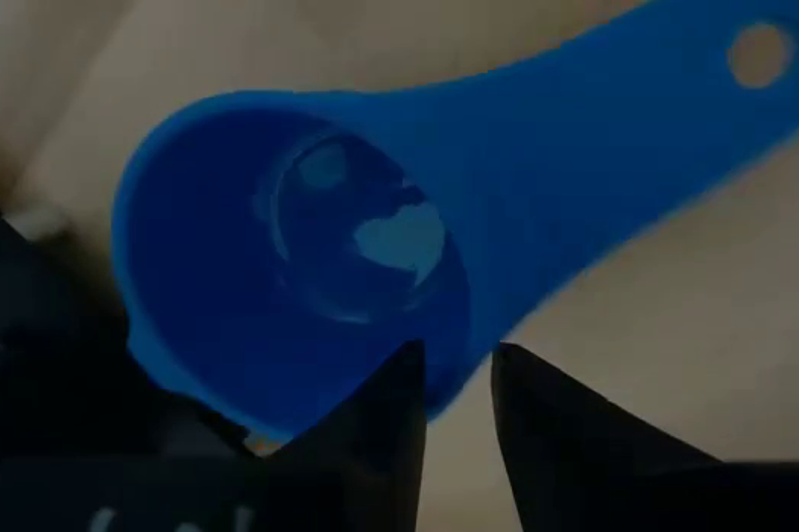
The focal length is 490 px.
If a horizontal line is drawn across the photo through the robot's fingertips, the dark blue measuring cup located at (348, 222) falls above it.
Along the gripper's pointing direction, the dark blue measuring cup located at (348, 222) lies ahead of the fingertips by 39 millimeters.
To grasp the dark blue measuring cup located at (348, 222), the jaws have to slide left.
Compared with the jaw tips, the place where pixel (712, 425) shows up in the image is lower.
